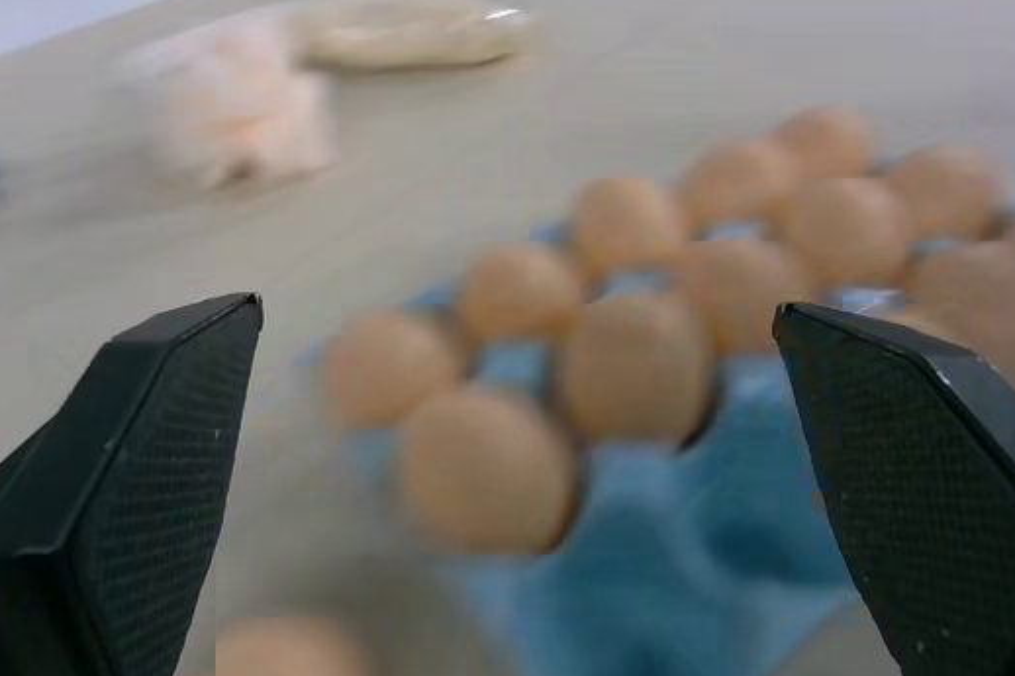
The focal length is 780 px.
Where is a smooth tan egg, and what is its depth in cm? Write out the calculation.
Pixel: (390, 359)
Edges: (329, 397), (448, 327)
Size in the image = sqrt((448 - 329)^2 + (397 - 327)^2) = 138 px
Actual size: about 3.7 cm
Depth = focal length * actual size / size in the image = 780 * 3.7 / 138 = 20.9 cm
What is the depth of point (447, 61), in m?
0.474
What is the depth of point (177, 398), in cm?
7.5
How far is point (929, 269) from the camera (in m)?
0.203
